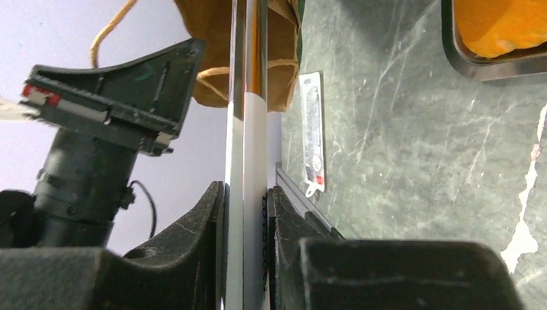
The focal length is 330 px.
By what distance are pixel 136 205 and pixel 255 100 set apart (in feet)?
1.98

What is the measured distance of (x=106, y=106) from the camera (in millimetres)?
216

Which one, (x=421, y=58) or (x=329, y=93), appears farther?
(x=329, y=93)

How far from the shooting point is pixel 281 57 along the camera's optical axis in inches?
9.41

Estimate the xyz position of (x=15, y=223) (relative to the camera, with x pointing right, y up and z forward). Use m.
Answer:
(-0.158, -0.042, 0.198)

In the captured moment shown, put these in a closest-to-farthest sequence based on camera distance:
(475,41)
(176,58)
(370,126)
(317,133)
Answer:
(475,41)
(176,58)
(370,126)
(317,133)

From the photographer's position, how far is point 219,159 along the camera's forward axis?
27.35 inches

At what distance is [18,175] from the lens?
0.59 m

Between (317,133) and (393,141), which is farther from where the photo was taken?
(317,133)

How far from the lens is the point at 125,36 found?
58.2 centimetres

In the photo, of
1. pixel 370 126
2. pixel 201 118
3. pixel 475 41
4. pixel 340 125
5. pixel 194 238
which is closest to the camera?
pixel 194 238

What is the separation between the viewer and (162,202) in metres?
0.68

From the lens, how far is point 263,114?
146 mm

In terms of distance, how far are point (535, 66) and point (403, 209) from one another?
0.576 feet

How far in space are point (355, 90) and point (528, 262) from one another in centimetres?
23.6

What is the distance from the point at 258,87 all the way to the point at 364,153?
0.854 feet

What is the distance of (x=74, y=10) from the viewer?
0.55 metres

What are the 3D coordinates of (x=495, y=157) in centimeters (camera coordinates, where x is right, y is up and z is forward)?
(14.7, -0.2, 22.2)

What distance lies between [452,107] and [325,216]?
11.45 inches

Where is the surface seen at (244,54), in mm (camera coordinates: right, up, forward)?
(-14, 46, 152)

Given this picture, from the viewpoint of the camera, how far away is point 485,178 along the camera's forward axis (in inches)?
9.10

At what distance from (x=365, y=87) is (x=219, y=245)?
0.29m

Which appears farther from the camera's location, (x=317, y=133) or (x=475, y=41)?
(x=317, y=133)
